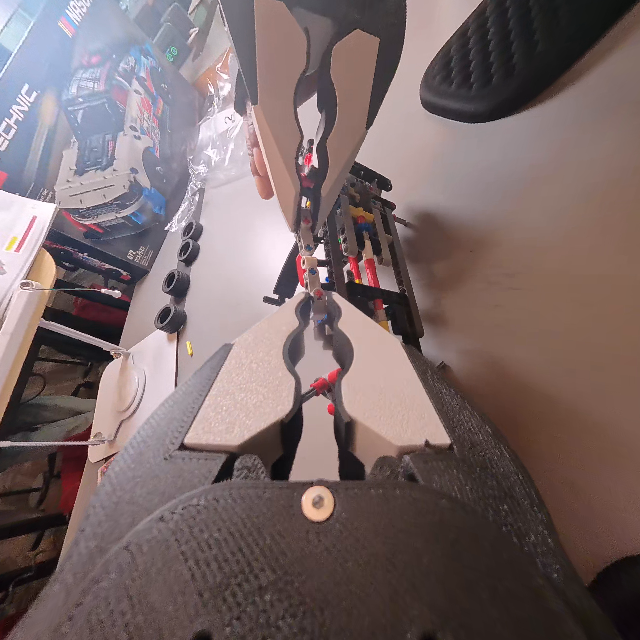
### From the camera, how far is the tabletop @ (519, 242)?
20.4cm

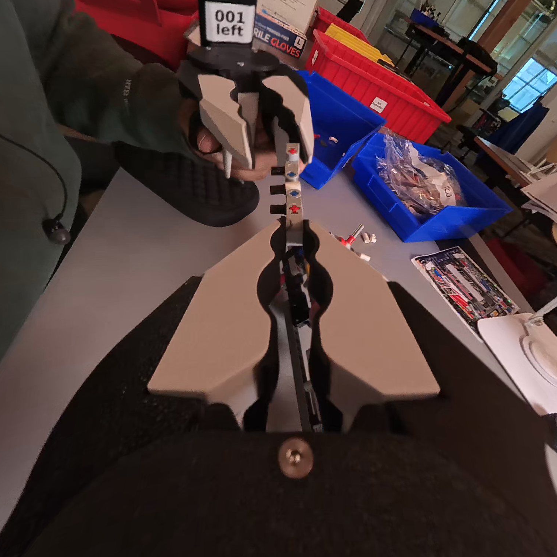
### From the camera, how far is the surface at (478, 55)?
244.8cm

